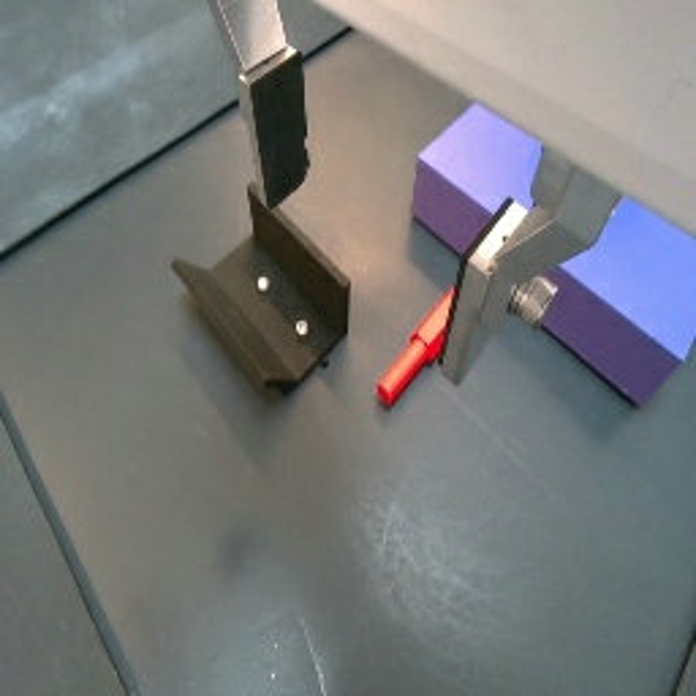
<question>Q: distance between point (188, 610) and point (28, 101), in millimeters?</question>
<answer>about 379 millimeters</answer>
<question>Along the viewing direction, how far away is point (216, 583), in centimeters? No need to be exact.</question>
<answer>about 27 centimeters</answer>
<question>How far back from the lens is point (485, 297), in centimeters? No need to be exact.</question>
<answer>about 11 centimeters</answer>
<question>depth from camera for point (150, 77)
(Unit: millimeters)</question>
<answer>about 445 millimeters</answer>
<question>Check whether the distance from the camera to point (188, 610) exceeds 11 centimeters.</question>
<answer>yes</answer>
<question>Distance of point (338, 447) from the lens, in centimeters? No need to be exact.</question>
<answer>about 31 centimeters</answer>
